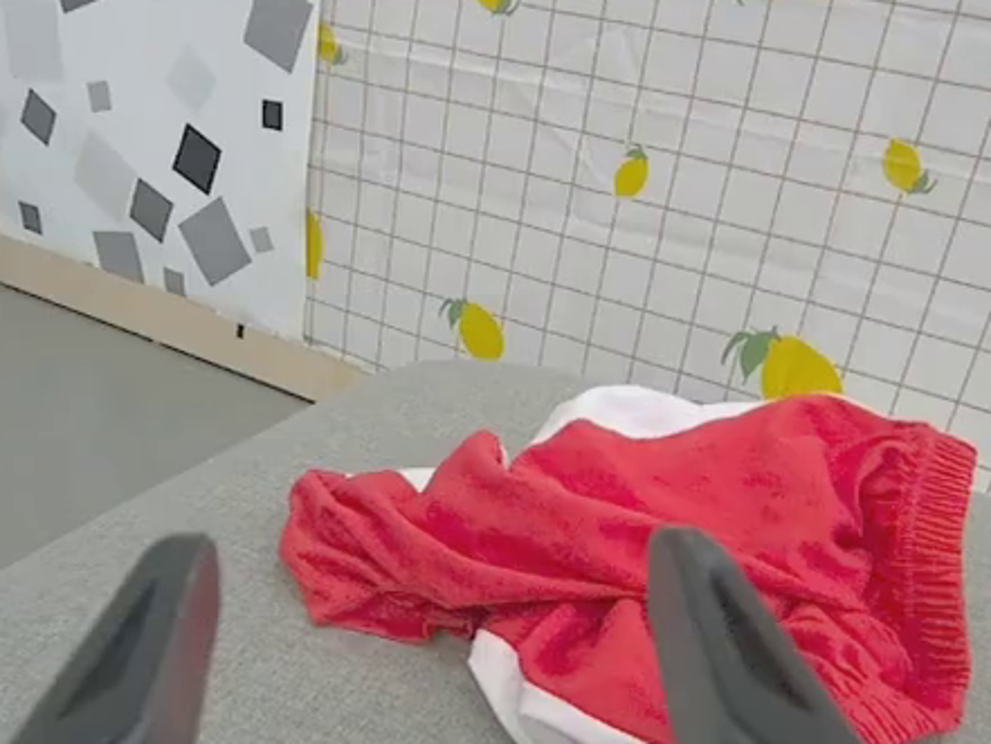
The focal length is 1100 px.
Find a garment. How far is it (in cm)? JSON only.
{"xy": [482, 547], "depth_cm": 32.9}
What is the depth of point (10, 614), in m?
0.372
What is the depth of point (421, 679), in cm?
33.4
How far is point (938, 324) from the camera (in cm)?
92.6
